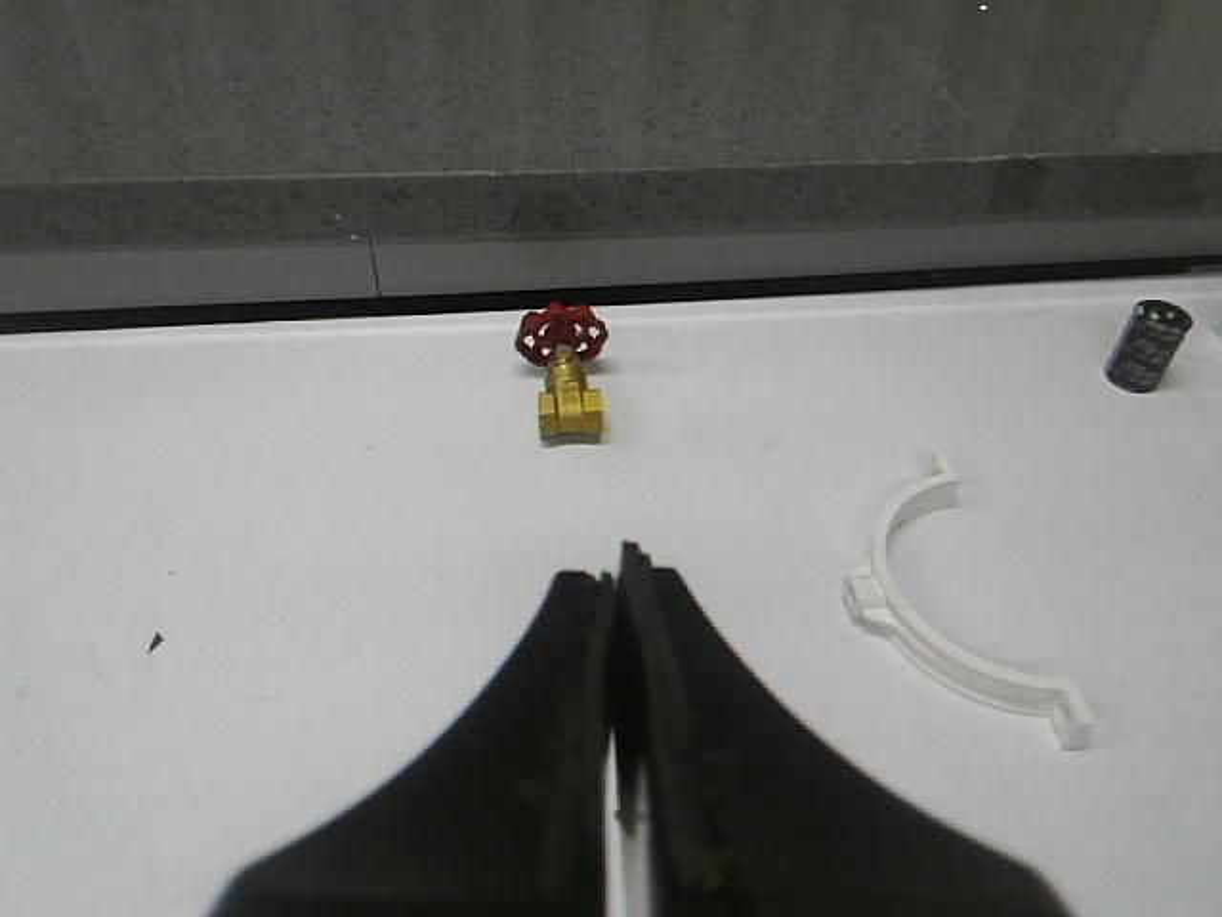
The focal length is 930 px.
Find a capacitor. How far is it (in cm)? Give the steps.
Location: (1156, 329)
Edge pixels: (1127, 388), (1169, 302)
Size in pixels = sqrt((1169 - 1127)^2 + (388 - 302)^2) = 96 px
Actual size: about 5.2 cm
Depth = focal length * actual size / size in pixels = 930 * 5.2 / 96 = 50.4 cm
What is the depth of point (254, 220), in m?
0.519
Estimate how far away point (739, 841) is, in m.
0.063
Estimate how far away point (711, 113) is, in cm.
57.9
